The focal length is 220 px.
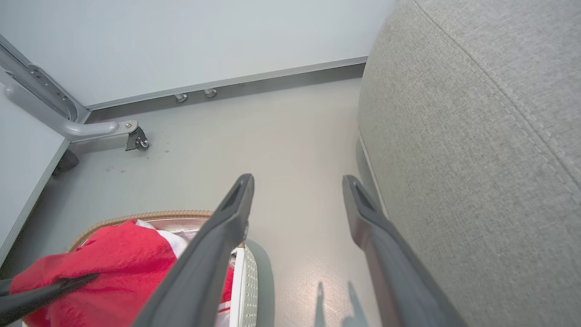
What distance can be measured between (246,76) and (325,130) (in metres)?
0.271

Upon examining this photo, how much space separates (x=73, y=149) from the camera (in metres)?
0.689

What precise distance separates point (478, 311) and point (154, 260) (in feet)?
0.990

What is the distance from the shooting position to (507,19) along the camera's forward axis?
6.57 inches

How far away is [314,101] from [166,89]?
43.3cm

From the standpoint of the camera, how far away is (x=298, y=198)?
19.00 inches

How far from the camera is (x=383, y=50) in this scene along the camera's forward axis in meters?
0.275

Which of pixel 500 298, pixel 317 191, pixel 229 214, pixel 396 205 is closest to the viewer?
pixel 229 214

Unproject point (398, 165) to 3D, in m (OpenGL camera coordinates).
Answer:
(0.121, -0.002, -0.248)

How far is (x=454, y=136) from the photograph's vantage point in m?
0.172

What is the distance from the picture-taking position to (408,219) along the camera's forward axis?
24.0 cm

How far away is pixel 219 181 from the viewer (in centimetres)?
53.8

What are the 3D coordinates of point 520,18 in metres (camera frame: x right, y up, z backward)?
(0.180, 0.113, -0.161)

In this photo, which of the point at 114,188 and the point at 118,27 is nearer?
the point at 118,27

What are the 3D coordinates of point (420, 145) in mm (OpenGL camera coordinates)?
(121, 17, -206)

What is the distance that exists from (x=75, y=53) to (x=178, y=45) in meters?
0.265

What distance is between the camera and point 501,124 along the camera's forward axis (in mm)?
144

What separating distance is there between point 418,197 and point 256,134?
458 mm

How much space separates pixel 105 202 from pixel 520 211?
2.463 ft

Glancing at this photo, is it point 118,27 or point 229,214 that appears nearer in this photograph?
point 229,214

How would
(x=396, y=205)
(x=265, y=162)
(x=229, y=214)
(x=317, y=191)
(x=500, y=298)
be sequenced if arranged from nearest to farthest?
(x=229, y=214), (x=500, y=298), (x=396, y=205), (x=317, y=191), (x=265, y=162)

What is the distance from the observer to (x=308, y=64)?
1.984ft

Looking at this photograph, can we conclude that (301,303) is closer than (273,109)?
Yes
